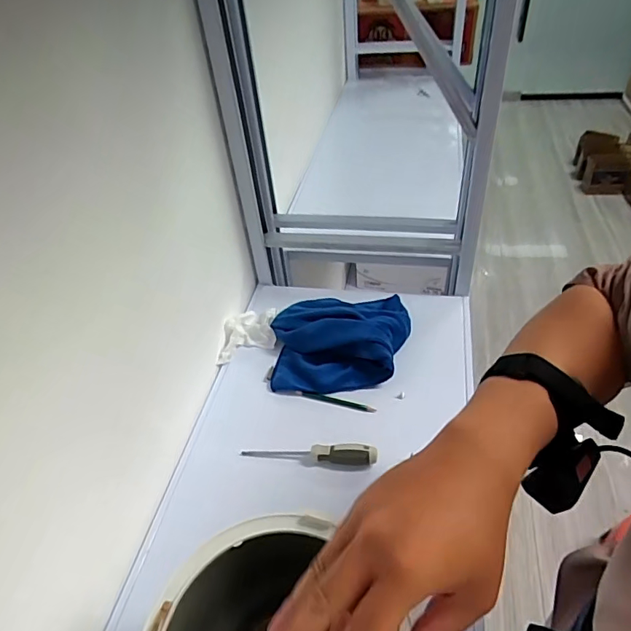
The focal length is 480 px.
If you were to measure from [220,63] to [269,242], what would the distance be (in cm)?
32.8

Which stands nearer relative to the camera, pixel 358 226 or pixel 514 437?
pixel 514 437

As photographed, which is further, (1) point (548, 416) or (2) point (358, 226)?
(2) point (358, 226)

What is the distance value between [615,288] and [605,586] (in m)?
0.224

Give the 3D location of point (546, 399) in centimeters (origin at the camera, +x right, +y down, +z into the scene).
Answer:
(16.1, 5.9, 33.6)

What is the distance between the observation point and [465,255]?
858 millimetres

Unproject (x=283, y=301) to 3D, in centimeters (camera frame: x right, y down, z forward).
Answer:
(-6.7, -3.0, 99.6)

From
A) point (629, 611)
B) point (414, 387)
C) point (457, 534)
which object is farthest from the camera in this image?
point (414, 387)

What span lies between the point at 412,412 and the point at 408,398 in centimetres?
2.2

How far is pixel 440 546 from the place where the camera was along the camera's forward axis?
262 mm

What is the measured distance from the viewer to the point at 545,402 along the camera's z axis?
33.4 centimetres

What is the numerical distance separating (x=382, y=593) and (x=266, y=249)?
764mm

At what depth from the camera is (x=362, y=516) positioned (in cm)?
28.5

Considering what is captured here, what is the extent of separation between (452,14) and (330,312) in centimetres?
164.5

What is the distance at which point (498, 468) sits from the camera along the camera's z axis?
0.304 meters

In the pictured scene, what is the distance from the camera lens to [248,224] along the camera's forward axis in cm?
91.3

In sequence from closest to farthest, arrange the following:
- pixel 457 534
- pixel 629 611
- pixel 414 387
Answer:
pixel 457 534 → pixel 629 611 → pixel 414 387

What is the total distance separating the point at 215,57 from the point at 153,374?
20.85 inches

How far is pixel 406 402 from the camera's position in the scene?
731mm

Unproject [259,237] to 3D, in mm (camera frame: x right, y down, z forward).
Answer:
(-110, -153, 936)

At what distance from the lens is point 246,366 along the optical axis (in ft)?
2.675

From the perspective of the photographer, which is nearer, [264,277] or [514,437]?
[514,437]

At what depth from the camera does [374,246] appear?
0.919m
